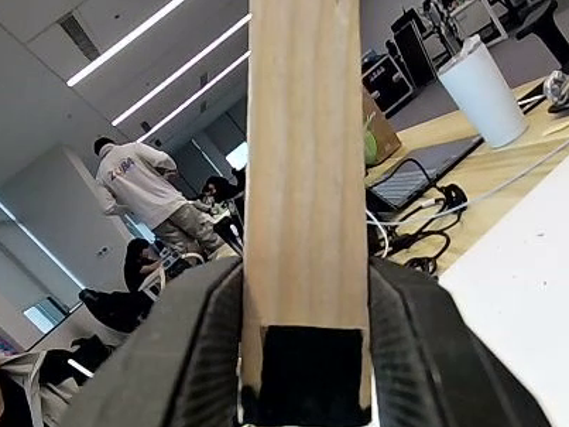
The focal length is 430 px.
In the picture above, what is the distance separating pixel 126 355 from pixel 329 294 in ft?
0.144

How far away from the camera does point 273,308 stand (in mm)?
91

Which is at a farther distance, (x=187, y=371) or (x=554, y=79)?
(x=554, y=79)

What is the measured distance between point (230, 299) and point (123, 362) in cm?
2.7

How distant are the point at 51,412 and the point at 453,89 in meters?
1.073

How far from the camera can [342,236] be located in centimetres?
9.4

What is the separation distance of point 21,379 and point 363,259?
110.4 cm

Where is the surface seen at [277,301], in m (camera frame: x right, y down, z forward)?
(-0.002, 0.019, 0.091)

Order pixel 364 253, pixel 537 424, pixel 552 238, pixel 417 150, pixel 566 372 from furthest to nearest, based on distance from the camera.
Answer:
pixel 417 150, pixel 552 238, pixel 566 372, pixel 364 253, pixel 537 424

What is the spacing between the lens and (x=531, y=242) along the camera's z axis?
44.9 centimetres

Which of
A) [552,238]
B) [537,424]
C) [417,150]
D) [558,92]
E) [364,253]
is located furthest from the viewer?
[417,150]

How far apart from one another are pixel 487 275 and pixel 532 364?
15.3 cm

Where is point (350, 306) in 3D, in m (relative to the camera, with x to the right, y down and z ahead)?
(0.014, 0.020, 0.091)

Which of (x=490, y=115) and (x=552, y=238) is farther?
(x=490, y=115)

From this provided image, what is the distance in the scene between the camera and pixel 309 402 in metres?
0.089

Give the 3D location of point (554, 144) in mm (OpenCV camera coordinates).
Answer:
(403, -101, 633)

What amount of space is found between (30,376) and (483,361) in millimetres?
1118

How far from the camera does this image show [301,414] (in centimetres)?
8.9

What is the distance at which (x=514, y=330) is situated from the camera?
0.357 m

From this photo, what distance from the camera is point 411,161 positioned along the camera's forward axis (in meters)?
1.070

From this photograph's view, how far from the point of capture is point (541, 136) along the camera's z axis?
686 mm

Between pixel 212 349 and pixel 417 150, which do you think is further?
pixel 417 150

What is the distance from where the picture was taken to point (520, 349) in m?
0.334
